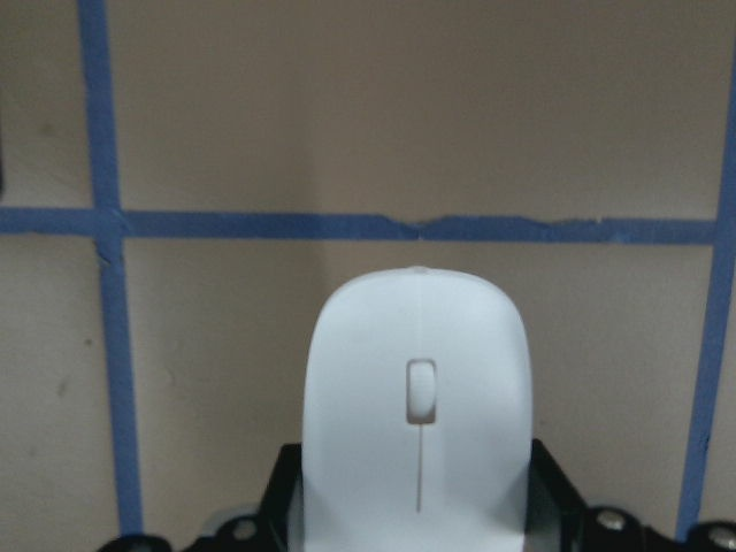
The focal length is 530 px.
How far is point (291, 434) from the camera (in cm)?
22.1
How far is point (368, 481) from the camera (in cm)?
13.7
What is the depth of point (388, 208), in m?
0.205
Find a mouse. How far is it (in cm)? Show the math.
Location: (418, 420)
Endpoints: (304, 409), (531, 409)
Size in pixels = 531 - 304 = 227 px
True size ≈ 5.9 cm
Distance from the camera = focal length * true size / size in pixels = 530 * 5.9 / 227 = 13.8 cm
